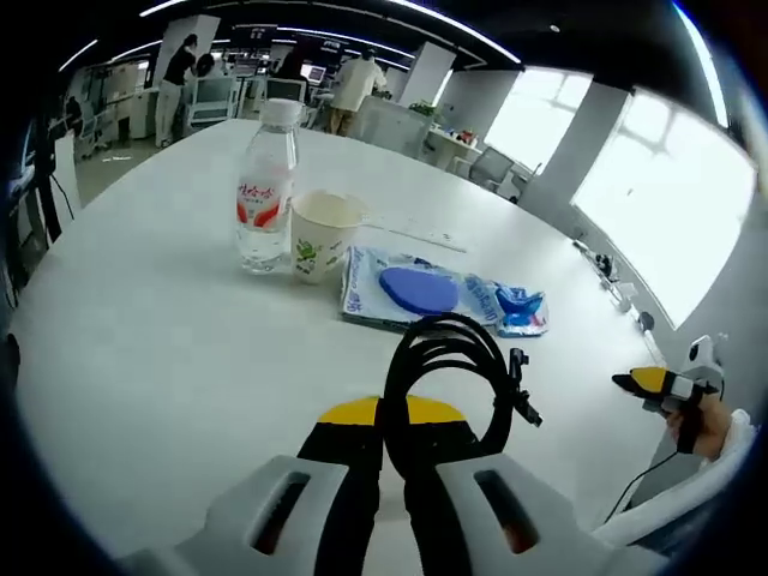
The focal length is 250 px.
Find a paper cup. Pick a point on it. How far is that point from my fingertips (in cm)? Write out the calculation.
Where the fingertips would meet: at (387, 383), depth: about 12.4 cm
Paper cup: at (319, 234), depth: about 22.4 cm
Forward = object depth - fingertip depth = 22.4 - 12.4 = 10.0 cm
Right of the fingertips: about -6.4 cm
Down from the fingertips: about -9.7 cm
Distance = sqrt(forward^2 + right^2 + down^2) = sqrt(10.0^2 + (-6.4)^2 + (-9.7)^2) = 15.3 cm
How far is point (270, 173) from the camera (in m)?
0.179
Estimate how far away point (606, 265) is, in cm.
115.4
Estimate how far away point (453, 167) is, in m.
2.889
